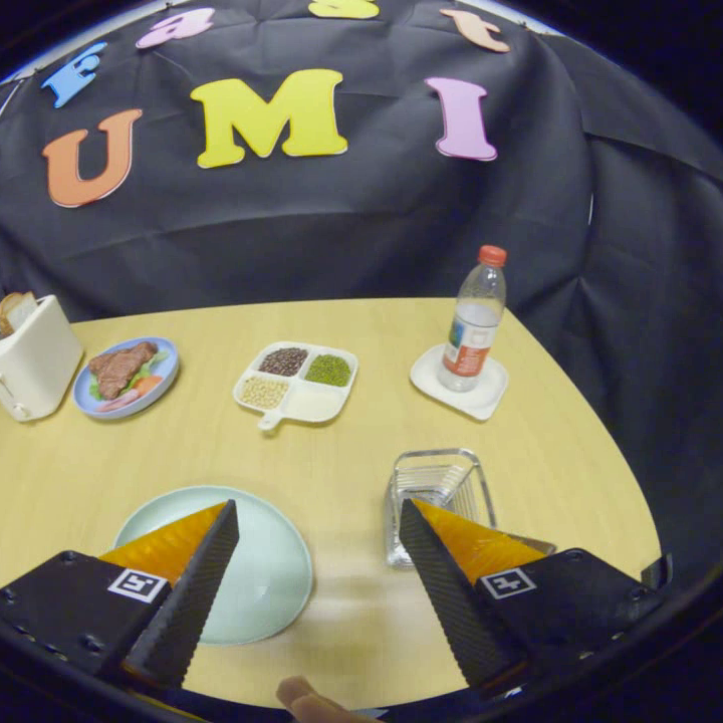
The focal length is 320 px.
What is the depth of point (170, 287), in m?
0.759
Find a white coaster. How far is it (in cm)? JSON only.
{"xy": [470, 397], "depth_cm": 42.6}
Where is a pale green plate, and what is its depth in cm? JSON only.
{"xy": [268, 572], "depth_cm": 23.3}
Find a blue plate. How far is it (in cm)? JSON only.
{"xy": [162, 387], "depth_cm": 43.0}
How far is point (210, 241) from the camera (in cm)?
69.5
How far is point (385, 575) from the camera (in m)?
0.232
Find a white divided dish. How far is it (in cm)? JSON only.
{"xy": [308, 402], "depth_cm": 42.4}
